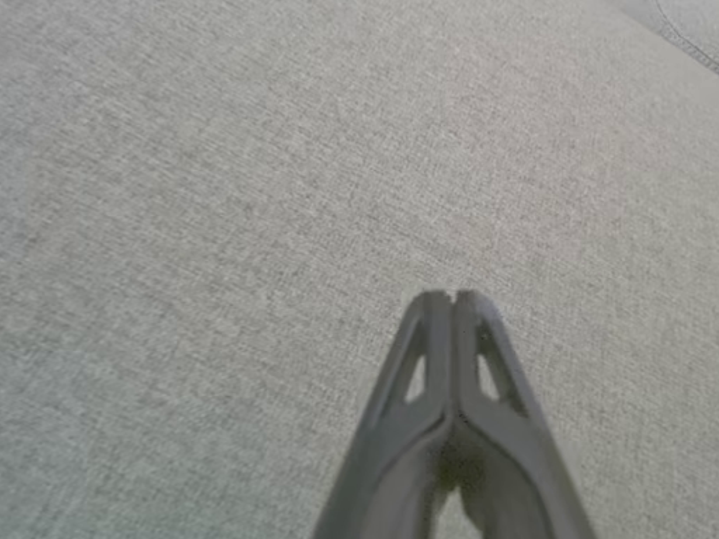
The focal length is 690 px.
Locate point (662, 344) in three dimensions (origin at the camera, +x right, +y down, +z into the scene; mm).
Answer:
(98, 25, 213)

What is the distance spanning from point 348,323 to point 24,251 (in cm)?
7.6

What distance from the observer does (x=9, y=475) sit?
141 millimetres

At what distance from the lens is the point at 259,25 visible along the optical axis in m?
0.232

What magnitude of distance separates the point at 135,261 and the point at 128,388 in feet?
0.102

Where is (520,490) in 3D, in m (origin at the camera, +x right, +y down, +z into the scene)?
(0.016, 0.023, 0.068)

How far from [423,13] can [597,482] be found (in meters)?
0.196

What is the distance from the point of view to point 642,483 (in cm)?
18.2

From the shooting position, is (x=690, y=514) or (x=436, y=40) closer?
(x=690, y=514)

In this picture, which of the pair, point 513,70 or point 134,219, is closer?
point 134,219

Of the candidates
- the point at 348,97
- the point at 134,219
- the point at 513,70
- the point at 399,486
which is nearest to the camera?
the point at 399,486

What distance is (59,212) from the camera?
17.0 cm

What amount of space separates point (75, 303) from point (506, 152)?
0.489 feet

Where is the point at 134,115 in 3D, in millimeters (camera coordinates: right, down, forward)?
(-60, -42, 192)

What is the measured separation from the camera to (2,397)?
5.77 inches

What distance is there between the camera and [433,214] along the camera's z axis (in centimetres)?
20.9

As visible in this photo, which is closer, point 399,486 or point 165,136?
point 399,486

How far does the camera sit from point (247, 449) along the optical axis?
15.5cm

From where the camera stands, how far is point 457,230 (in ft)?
0.684

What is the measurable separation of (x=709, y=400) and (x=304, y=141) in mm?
151

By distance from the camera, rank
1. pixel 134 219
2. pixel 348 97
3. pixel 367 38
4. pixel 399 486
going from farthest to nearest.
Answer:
pixel 367 38
pixel 348 97
pixel 134 219
pixel 399 486

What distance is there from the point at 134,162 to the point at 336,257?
5.7cm

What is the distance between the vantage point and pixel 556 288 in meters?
0.210
